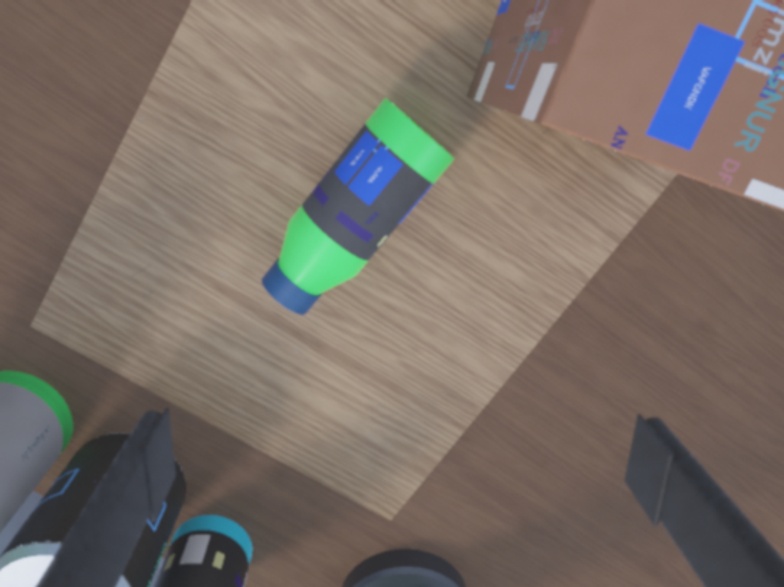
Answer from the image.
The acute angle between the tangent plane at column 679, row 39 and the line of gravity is 90°.
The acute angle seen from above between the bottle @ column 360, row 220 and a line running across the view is 50°.
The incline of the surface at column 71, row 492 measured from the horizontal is 90°.
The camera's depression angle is 71°.
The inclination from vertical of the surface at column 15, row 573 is 90°.
